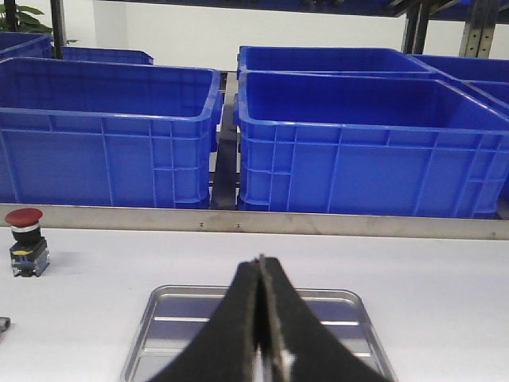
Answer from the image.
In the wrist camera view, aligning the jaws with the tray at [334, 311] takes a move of 8.7 centimetres right and 21.8 centimetres down.
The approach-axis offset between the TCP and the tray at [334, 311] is 26.3 centimetres.
